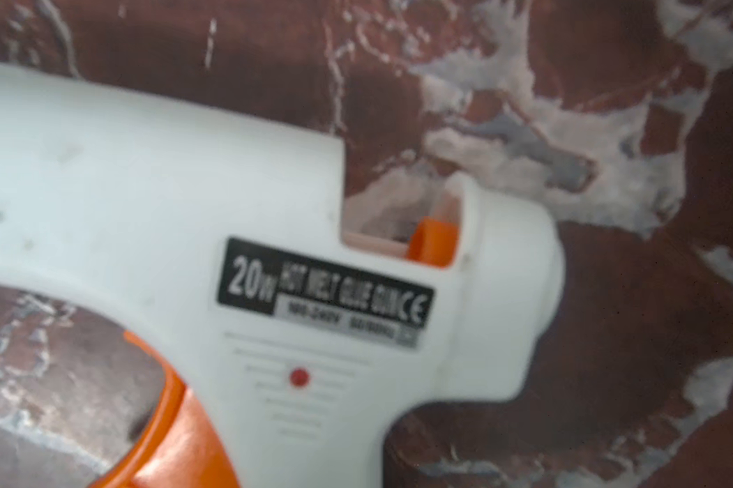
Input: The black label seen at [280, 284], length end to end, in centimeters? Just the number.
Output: 2.9
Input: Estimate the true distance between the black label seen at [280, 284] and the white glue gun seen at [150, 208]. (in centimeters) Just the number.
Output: 2.0
